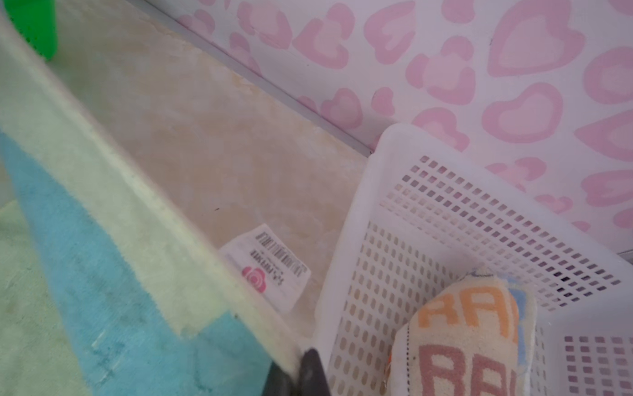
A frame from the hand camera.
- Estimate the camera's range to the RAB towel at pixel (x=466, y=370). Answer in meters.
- About 0.255m.
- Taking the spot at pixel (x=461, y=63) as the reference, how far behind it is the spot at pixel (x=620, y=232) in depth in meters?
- About 0.077m.
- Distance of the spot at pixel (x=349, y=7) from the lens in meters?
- About 0.329m.
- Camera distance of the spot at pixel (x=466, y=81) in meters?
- About 0.342m.
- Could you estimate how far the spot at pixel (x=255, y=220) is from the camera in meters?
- About 0.313m.
